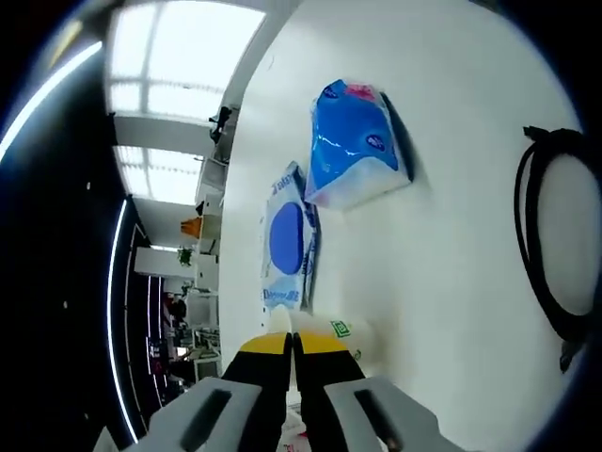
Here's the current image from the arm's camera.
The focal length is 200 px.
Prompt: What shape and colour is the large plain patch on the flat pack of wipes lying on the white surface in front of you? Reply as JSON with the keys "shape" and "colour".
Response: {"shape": "oval", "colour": "blue"}

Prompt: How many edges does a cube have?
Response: Twelve edges

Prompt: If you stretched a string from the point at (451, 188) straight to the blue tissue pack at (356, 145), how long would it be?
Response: 8.6 cm.

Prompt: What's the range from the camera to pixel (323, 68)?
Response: 30.4 cm.

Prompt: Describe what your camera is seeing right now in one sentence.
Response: My gripper is over a white surface holding two soft packs, a whitish cylindrical item and a looped black cable, with a room with bright windows and strip lights in the background.

